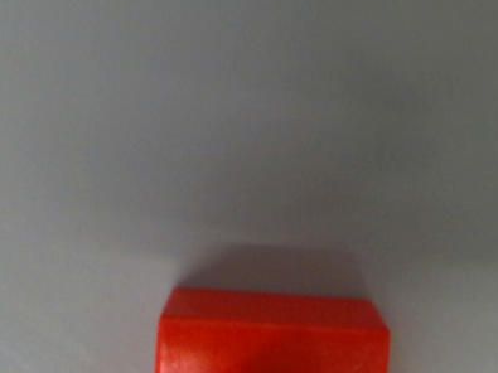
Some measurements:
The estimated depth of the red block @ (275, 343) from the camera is 15 cm.
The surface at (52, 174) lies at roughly 16 cm from the camera.
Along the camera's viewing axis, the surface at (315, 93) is 16 cm out.
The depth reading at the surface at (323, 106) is 16 cm.
